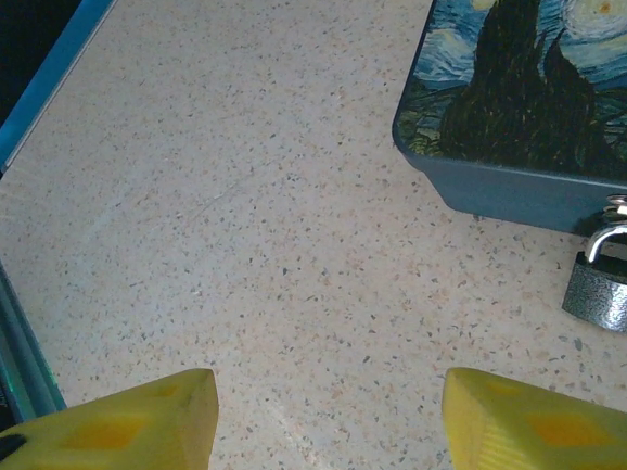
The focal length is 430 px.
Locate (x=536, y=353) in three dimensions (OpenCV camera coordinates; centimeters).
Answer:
(9.8, 5.2, 18.3)

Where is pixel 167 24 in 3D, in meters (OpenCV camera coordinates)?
(-0.137, -0.198, 0.398)

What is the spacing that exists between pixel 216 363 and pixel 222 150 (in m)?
0.151

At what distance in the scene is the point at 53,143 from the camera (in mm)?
444

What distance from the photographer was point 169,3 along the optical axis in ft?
1.332

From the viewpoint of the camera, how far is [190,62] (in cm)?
36.4

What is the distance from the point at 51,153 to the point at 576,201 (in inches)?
18.63

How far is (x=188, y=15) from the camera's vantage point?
15.15 inches

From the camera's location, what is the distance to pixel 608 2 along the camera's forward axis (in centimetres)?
13.5

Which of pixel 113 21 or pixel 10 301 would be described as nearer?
pixel 10 301

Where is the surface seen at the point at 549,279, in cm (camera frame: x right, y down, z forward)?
(10.6, 2.0, 18.8)

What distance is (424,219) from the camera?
22.4cm

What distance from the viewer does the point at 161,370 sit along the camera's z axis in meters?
0.288

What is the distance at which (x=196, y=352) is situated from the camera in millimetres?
277

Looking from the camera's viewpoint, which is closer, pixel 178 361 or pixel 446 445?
pixel 446 445

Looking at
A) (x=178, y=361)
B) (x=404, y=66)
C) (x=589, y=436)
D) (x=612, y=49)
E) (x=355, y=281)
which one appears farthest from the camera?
(x=178, y=361)

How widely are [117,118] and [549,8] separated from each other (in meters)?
0.367

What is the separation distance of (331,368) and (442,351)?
6.0 centimetres

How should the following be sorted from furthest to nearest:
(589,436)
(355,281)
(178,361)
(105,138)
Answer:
(105,138) → (178,361) → (355,281) → (589,436)

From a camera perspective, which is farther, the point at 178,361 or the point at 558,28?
the point at 178,361

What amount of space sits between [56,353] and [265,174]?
23.2 cm

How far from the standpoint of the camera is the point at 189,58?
14.43 inches

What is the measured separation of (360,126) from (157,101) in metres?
0.205
